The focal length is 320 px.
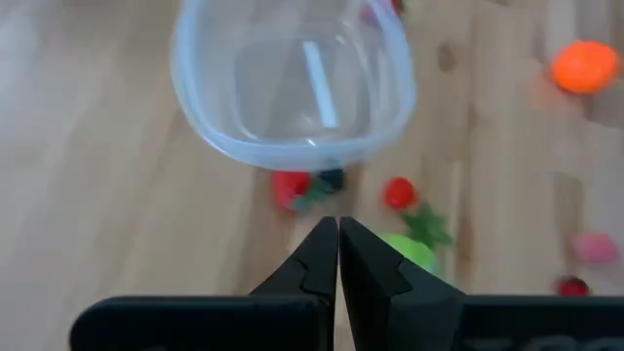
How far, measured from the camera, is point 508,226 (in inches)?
10.62

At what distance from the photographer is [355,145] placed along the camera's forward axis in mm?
263

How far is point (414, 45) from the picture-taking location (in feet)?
1.018

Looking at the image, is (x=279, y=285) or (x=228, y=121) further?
(x=228, y=121)

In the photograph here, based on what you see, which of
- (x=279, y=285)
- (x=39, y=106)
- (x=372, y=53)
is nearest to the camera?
(x=279, y=285)

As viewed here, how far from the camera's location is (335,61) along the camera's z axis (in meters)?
0.288

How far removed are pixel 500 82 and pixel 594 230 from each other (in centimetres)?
16.2

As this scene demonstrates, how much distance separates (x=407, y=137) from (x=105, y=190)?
24.4 cm

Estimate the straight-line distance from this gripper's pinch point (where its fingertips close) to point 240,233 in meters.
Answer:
0.138

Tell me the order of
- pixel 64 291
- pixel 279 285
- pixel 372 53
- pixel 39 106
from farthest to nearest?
pixel 372 53 → pixel 39 106 → pixel 64 291 → pixel 279 285

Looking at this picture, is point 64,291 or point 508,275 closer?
point 64,291

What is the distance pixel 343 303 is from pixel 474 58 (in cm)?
27.1

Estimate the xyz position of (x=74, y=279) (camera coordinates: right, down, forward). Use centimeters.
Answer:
(-16.3, 6.8, 21.2)

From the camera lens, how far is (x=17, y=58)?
9.56 inches

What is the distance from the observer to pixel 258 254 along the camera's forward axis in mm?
228

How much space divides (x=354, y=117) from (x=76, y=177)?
220 millimetres

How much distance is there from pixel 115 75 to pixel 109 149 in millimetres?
64

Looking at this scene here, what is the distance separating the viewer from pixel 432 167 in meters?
0.274

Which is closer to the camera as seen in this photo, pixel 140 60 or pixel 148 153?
pixel 148 153

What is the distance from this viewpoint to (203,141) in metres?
0.246

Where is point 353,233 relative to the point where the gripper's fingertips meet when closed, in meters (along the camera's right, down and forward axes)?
(0.001, -0.003, -0.019)

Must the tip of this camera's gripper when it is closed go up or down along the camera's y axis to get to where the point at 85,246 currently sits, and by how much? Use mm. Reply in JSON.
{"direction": "down", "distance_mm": 28}

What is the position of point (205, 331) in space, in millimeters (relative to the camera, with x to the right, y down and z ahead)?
(-13, 18, 36)

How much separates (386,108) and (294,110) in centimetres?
8.3

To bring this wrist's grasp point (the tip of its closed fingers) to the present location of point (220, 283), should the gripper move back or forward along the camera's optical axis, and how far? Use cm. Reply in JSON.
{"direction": "forward", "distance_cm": 10.9}

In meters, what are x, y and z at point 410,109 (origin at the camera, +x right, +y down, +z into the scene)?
(0.088, -0.063, 0.287)

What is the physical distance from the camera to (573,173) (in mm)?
298
